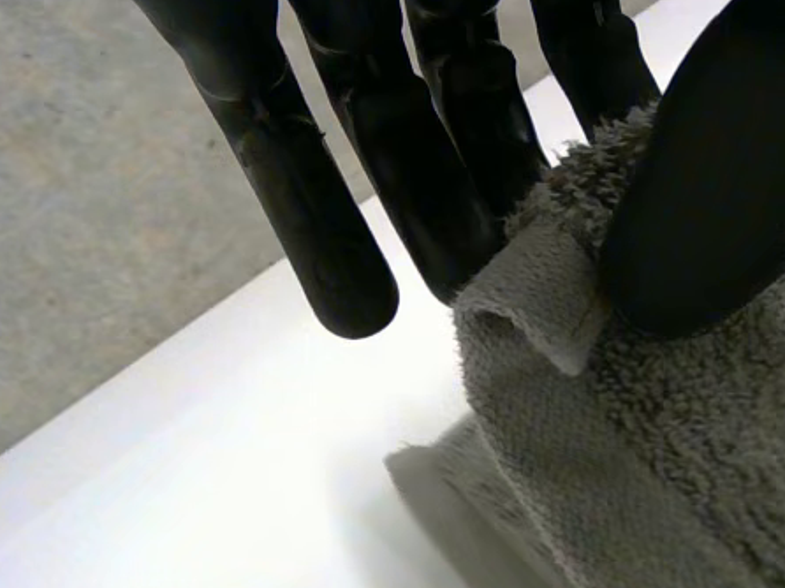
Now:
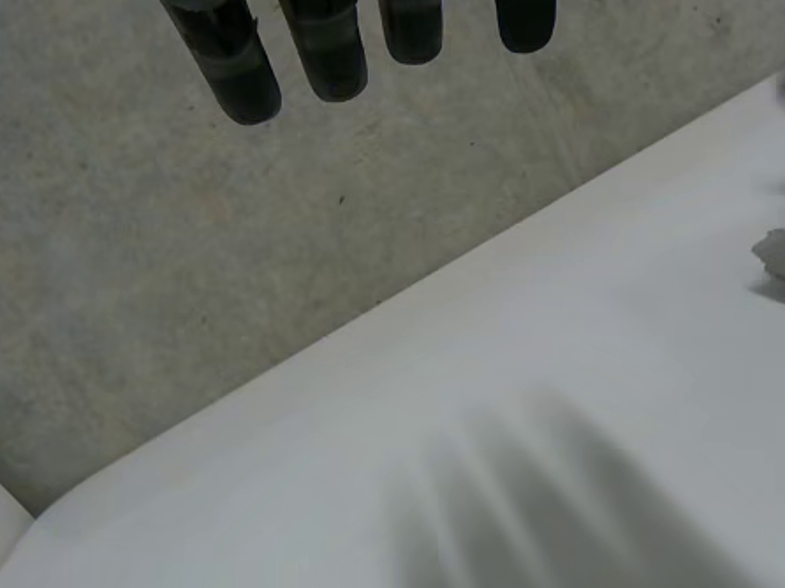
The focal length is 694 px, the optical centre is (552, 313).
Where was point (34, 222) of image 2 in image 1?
out of view
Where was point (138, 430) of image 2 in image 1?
out of view
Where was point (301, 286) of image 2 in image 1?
[173, 251]
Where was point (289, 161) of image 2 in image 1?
[138, 98]
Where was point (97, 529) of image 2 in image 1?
out of view
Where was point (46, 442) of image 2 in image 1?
out of view
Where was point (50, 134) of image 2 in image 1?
out of view
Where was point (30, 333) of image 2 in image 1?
out of view
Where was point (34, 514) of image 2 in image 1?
out of view
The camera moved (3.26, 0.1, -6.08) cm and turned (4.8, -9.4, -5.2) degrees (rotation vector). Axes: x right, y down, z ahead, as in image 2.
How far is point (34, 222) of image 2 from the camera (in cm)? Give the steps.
In image 1: out of view, so can't triangulate
Depth ≈ 54.2 cm
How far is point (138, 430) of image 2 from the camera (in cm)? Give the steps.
In image 1: out of view, so can't triangulate
Depth ≈ 60.0 cm
